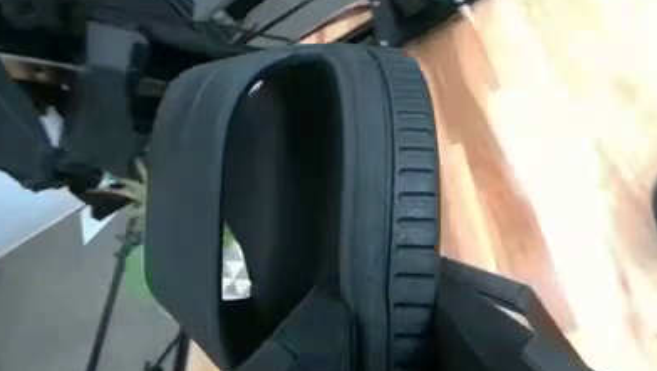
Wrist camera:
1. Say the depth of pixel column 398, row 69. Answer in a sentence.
I'd say 10.6 centimeters.
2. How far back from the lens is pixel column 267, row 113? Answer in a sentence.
Pixel column 267, row 113 sits about 13.1 centimeters away.
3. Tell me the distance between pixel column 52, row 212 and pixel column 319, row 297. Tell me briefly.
Around 399.1 centimeters, point to point.
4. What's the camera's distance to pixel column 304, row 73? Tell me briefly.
11.8 centimeters or so.
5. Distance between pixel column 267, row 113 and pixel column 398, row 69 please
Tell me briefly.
approx 3.8 centimeters
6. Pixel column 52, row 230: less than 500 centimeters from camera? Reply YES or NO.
YES.
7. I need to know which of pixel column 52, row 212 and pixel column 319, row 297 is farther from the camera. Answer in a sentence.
Pixel column 52, row 212 lies farther out.
